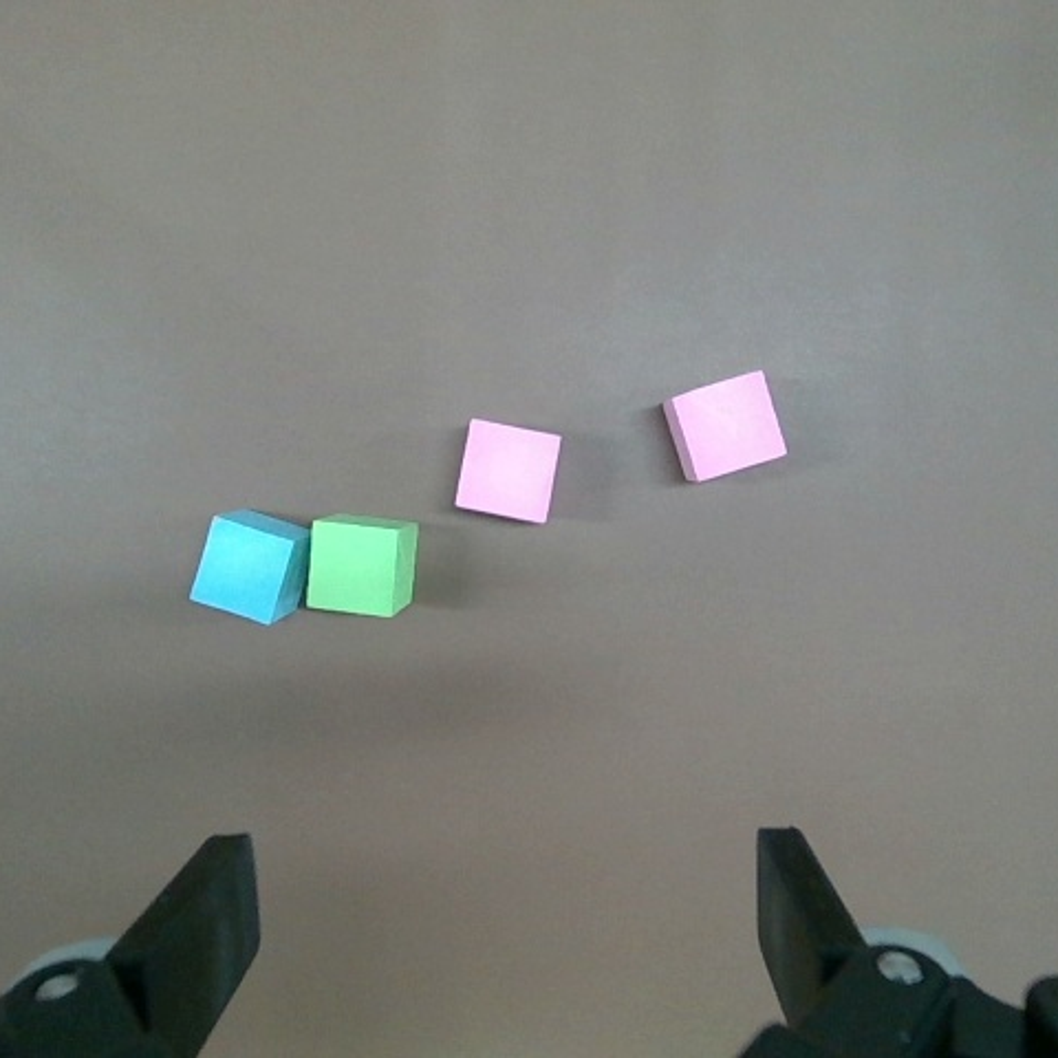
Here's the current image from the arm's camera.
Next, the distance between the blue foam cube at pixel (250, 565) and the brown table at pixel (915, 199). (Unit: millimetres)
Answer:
533 millimetres
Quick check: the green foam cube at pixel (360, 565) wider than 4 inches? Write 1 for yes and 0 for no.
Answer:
0
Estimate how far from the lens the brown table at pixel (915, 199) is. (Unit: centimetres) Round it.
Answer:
61 centimetres
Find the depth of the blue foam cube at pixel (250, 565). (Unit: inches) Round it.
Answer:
23 inches
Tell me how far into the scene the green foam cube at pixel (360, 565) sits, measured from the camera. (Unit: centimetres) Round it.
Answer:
57 centimetres
